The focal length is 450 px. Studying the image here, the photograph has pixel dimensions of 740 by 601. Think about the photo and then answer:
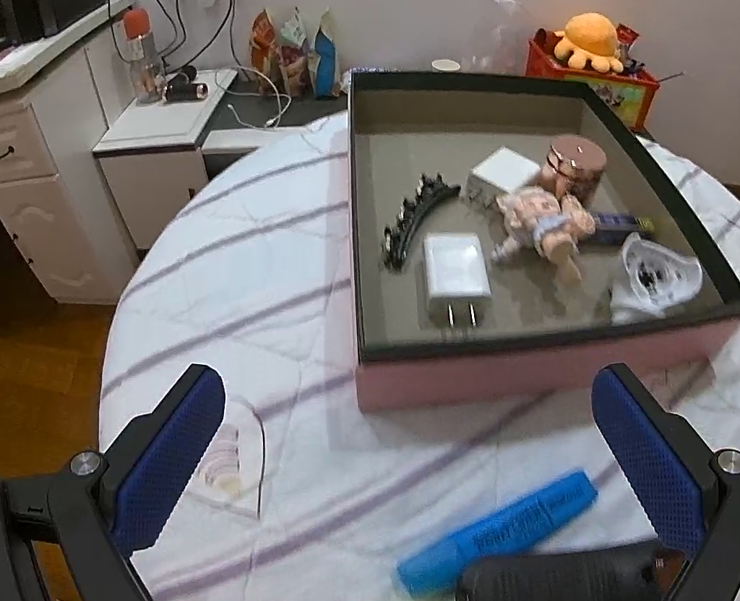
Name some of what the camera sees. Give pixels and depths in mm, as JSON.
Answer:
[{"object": "white charger", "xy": [454, 273], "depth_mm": 260}, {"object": "black hair clip", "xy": [415, 215], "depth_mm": 304}, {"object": "white pouch", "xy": [657, 273], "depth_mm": 243}, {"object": "doll", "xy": [541, 226], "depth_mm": 253}, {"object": "blue highlighter", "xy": [498, 529], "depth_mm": 179}, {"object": "pink box", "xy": [530, 374], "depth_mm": 215}]

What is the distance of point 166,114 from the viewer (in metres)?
0.969

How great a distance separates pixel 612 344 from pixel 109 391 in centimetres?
28.4

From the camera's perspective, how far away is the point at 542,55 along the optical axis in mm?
945

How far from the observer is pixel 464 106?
38.2 cm

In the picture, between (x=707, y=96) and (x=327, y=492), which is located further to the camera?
(x=707, y=96)

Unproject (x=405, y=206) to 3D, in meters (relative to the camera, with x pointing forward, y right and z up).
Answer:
(0.307, 0.024, 0.065)

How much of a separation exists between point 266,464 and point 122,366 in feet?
0.366

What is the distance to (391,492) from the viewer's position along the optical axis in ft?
0.669

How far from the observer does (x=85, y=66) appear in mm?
806

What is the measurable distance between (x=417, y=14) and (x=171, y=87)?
0.681m

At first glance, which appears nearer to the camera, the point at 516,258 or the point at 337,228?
the point at 516,258

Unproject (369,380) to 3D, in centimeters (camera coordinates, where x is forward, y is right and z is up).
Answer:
(20.6, 0.0, -3.7)

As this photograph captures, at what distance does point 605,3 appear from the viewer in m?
0.911

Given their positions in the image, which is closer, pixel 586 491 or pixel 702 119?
pixel 586 491

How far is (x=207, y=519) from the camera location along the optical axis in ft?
0.628

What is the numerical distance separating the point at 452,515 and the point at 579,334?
106 mm

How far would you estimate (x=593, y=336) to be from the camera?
7.71 inches
